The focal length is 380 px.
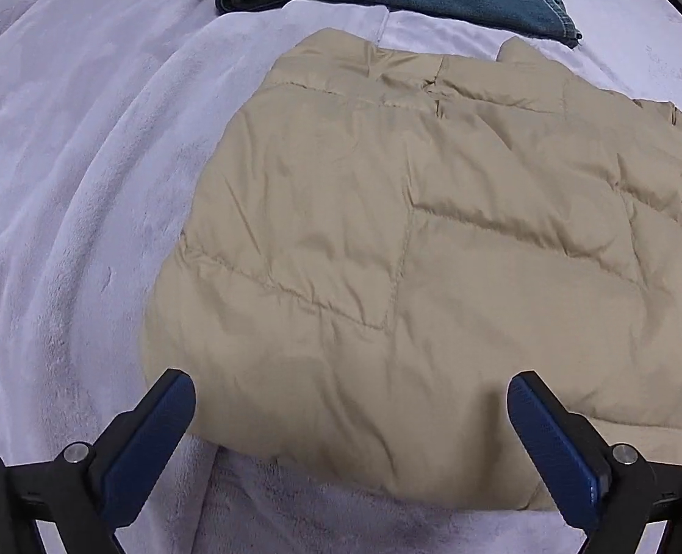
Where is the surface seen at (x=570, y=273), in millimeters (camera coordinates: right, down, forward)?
(102, -1, 146)

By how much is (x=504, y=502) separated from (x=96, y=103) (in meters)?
0.367

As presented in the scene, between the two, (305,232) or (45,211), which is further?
(45,211)

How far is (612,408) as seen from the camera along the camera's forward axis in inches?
5.02

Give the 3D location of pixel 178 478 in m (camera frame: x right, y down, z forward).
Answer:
(-0.082, 0.101, 0.157)

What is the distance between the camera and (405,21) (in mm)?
314

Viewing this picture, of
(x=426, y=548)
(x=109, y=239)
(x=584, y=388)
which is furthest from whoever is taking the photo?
(x=109, y=239)

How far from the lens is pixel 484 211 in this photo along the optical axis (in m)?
0.157

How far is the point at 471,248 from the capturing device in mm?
155

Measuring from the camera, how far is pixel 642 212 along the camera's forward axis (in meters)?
0.158

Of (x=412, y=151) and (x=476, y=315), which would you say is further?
(x=412, y=151)

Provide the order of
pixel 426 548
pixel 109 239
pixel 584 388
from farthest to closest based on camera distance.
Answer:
1. pixel 109 239
2. pixel 426 548
3. pixel 584 388

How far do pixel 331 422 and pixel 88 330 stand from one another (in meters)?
0.143

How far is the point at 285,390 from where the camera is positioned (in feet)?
0.473

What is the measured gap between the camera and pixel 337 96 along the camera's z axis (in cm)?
19.6

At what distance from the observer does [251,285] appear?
0.163 meters

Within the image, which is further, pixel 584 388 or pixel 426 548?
pixel 426 548

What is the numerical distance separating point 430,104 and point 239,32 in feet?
0.677

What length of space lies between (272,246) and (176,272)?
0.153 feet

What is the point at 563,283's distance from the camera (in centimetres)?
14.5

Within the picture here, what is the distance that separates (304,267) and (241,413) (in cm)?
6.8

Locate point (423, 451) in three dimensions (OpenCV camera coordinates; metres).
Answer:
(0.031, 0.068, 0.133)
